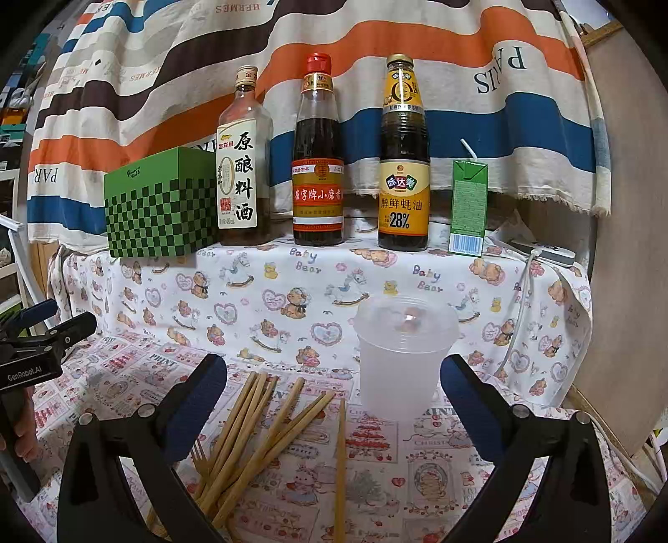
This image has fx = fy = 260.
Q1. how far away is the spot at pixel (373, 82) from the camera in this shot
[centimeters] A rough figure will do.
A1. Approximately 24 cm

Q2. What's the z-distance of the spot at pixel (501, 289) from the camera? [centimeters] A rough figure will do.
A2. Approximately 25 cm

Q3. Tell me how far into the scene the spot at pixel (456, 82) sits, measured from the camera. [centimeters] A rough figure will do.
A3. Approximately 24 cm

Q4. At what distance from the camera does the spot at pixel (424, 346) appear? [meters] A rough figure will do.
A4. Approximately 0.18 m

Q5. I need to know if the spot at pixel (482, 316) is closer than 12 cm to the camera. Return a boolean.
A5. False

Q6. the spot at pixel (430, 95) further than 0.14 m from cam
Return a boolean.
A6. True

